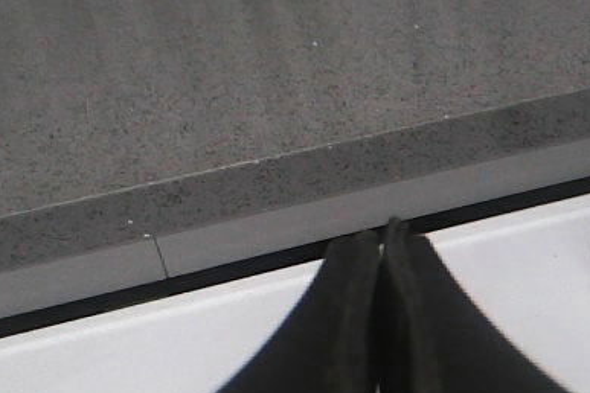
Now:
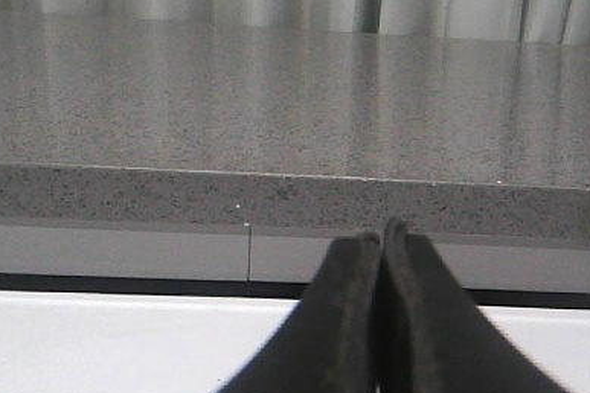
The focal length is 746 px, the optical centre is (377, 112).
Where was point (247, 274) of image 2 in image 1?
[165, 272]
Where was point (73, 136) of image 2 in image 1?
out of view
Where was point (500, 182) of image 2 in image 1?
[398, 124]
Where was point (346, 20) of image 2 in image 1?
out of view
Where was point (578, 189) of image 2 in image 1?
[477, 113]
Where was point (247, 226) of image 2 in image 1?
[148, 236]
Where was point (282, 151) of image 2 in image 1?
[163, 141]
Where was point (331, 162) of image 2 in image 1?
[218, 143]
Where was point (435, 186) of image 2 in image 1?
[331, 149]
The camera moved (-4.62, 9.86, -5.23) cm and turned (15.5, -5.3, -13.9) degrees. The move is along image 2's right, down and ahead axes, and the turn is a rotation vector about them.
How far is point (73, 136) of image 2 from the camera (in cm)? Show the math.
Match in image 1: out of view, so can't triangulate
Estimated depth ~ 57.1 cm
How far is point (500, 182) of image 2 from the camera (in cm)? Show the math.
Match in image 1: (398, 124)
Lens distortion: small
Corrected for the turn = (398, 124) rotated by (-15.5, 5.3, 13.9) degrees = (441, 344)
Shift in y = 344 - 182 = 162 px
Pixels from centre = 344 - 112 = 232 px
Depth = (focal length * move down - pixels from centre * move ahead) / shift = (746 * 9.86 - 232 * (-5.23)) / 162 = (7355.56 - (-1213.36)) / 162 = 8568.92 / 162 = 52.9 cm
